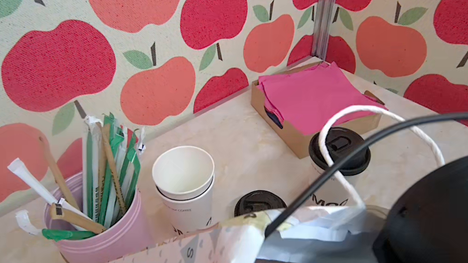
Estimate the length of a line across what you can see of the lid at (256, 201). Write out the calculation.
Physical span: about 7.4 cm
Endpoints: (235, 205), (279, 197)
Span in the image = sqrt((279 - 235)^2 + (205 - 197)^2) = 45 px
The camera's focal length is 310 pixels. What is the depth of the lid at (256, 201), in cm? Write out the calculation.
Distance = focal length * physical span / span in the image = 310 * 7.4 / 45 = 51.0 cm
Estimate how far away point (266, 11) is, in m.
0.779
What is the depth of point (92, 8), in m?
0.530
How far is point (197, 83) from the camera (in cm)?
74.8
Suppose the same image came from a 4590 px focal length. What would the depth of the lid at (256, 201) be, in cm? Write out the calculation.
Distance = focal length * physical span / span in the image = 4590 * 7.4 / 45 = 754.8 cm
